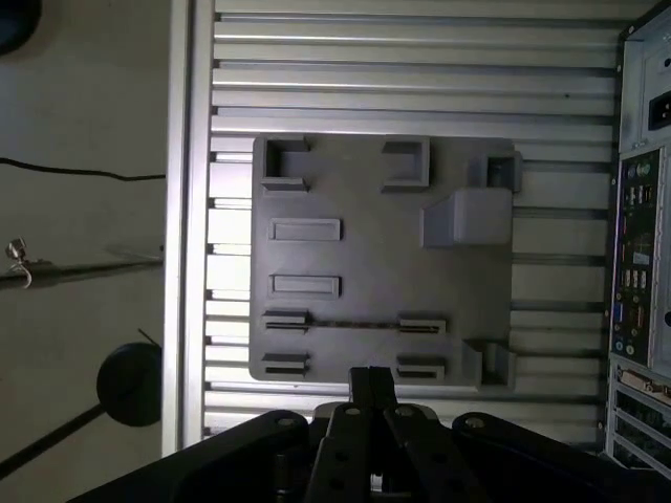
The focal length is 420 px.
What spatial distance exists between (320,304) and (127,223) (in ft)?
3.339

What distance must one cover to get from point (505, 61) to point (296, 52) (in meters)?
0.176

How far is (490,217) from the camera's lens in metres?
0.205

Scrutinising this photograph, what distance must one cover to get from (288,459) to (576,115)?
36.0 cm

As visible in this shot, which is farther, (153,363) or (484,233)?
(153,363)

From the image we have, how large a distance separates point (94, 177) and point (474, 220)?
1242 mm

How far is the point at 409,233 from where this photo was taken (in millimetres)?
343

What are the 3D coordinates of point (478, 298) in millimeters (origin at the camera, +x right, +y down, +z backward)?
(118, 35, -344)

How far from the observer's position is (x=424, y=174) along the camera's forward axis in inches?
12.05

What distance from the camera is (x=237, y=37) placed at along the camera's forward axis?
352 mm

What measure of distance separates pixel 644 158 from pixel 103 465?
4.762 feet

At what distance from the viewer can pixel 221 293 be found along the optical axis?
1.172 feet

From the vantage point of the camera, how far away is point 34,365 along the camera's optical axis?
3.922ft

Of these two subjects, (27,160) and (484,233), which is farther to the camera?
(27,160)

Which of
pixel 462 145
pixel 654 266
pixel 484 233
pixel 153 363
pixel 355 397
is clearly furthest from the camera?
pixel 153 363

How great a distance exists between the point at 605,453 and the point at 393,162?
0.297 meters

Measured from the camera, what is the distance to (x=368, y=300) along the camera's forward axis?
1.129ft

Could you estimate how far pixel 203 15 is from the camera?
1.154 ft

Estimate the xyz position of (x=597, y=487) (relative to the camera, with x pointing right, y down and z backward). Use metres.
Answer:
(0.057, 0.050, -0.089)

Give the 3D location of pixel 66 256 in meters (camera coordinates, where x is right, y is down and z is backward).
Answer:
(-0.775, 0.001, -1.181)

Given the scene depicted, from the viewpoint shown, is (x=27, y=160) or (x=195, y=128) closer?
(x=195, y=128)

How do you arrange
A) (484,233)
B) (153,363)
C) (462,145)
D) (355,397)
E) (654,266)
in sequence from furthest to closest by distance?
(153,363) > (462,145) > (654,266) > (484,233) > (355,397)

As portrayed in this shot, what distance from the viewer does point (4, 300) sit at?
1191 mm
